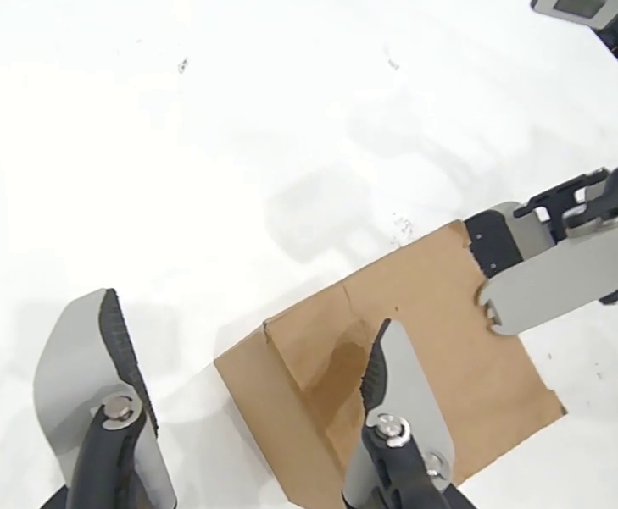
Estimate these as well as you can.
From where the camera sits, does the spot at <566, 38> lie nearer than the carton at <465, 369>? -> No.
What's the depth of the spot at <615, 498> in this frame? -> Approximately 27.7 cm.
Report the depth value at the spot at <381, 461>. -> Approximately 7.7 cm.
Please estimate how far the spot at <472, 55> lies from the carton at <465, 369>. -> Approximately 32.4 cm.
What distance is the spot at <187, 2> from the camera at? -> Approximately 27.0 cm.
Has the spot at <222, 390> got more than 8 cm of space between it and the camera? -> Yes.
